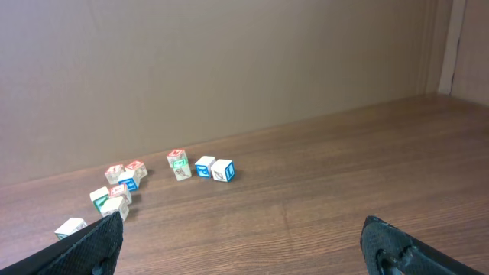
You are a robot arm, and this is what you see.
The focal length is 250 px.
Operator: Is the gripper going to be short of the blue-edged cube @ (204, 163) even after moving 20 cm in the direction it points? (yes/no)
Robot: yes
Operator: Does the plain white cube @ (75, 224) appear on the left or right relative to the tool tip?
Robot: Left, judging by the image.
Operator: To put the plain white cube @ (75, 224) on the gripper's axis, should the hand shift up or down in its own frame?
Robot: It's down.
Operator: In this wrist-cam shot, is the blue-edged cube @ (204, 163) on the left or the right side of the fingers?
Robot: left
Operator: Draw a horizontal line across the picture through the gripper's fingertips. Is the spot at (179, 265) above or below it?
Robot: The spot at (179, 265) appears below the gripper's fingertips in the picture.
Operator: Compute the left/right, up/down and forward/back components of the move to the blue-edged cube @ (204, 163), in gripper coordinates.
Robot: You'd move 0.075 m to the left, 0.175 m down and 0.341 m forward.
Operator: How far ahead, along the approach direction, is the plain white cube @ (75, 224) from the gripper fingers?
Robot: 0.219 m along the approach axis.
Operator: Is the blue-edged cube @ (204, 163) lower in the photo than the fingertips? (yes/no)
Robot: No.
